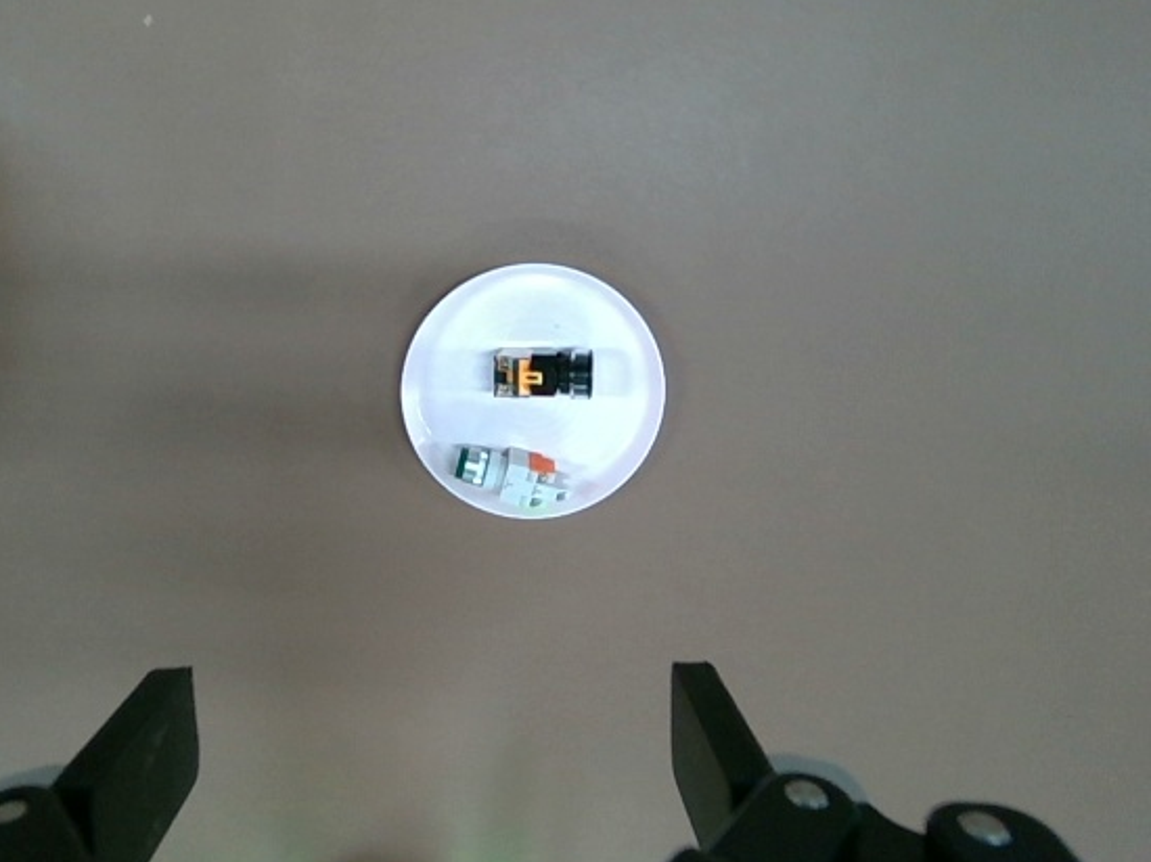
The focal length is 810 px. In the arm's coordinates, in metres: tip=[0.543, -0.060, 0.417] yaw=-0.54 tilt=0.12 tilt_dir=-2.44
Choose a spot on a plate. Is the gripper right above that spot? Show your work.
Plate: pixel (599, 436)
Where the gripper would land: (487, 335)
Gap right in the picture ~ 0.081 m
Gap up in the picture ~ -0.074 m
Picture right, in the arm's axes = (cos(yaw), sin(yaw)) = (cos(-0.54), sin(-0.54)) = (0.858, -0.514)
Picture up, in the arm's axes = (-sin(yaw), cos(yaw)) = (0.514, 0.858)
Move = gap right * picture right + gap up * picture up = 0.081 * (0.858, -0.514) + (-0.074) * (0.514, 0.858) = (0.031, -0.105) m
Target = tip + move = (0.543, -0.060) + (0.031, -0.105) = (0.574, -0.165) m
Length of the move = sqrt(0.031**2 + (-0.105)**2) = 0.109 m
Lined up (within 0.02 m)? 0.109 >= 0.02, so no
